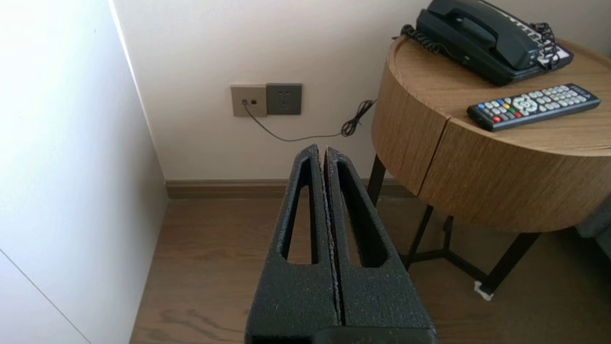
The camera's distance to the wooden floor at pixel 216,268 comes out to 91.1 cm.
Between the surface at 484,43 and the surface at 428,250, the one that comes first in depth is the surface at 484,43.
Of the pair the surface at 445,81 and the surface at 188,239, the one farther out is the surface at 188,239.
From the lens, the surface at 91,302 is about 62.0 cm away.
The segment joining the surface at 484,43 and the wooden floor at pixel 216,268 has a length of 77.1 cm.
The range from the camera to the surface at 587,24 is 81.0 cm.
